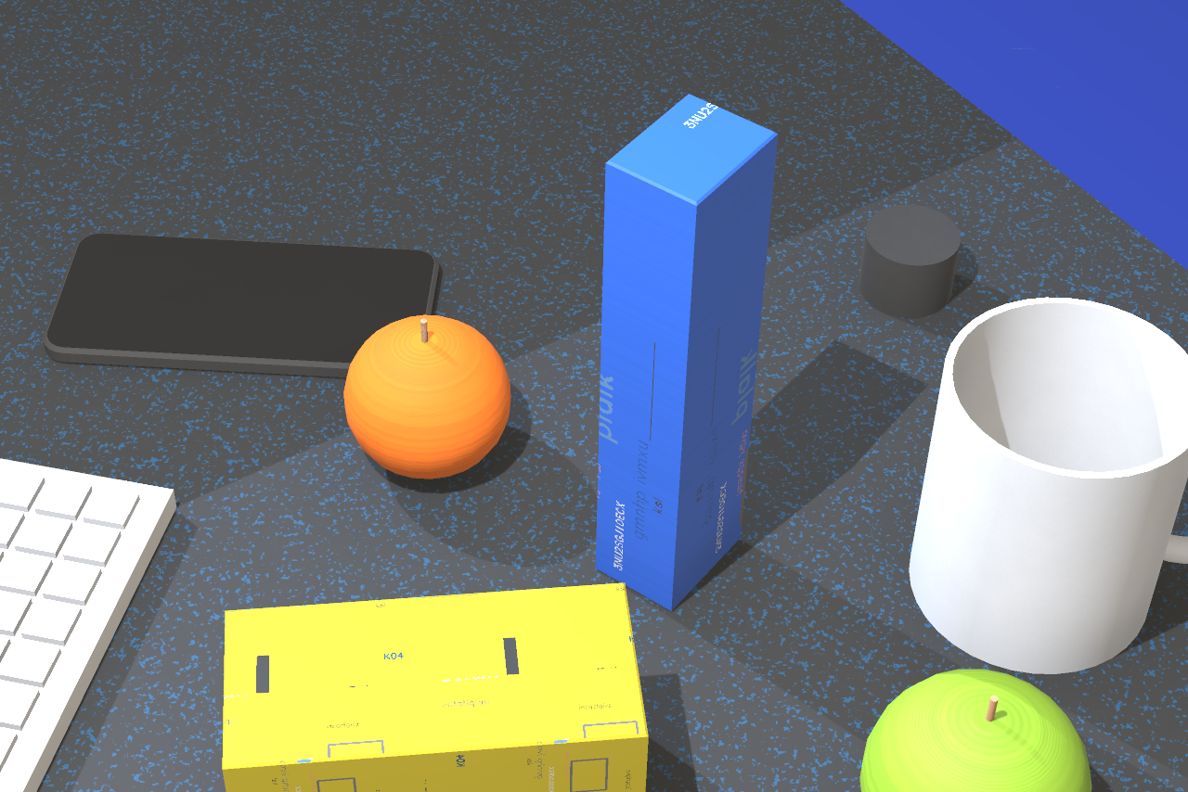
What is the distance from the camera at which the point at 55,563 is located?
0.80 m

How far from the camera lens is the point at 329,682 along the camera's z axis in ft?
2.26

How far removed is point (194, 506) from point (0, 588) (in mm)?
84

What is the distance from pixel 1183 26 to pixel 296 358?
5.230 ft

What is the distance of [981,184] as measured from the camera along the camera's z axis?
0.99 m

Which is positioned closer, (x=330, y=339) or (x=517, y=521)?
(x=517, y=521)

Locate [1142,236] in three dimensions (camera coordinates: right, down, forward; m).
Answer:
(0.242, -0.070, 0.965)

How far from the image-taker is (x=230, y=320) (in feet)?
2.97

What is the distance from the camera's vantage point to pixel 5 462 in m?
0.84

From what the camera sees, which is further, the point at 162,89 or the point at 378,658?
the point at 162,89

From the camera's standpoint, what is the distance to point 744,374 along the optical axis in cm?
76.4

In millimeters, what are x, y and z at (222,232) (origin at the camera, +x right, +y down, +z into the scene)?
(-163, -72, 958)

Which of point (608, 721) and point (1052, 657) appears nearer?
point (608, 721)

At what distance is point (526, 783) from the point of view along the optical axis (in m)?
0.69

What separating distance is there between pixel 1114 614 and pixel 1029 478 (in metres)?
0.08

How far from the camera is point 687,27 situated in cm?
107.5

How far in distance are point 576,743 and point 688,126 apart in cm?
19.8
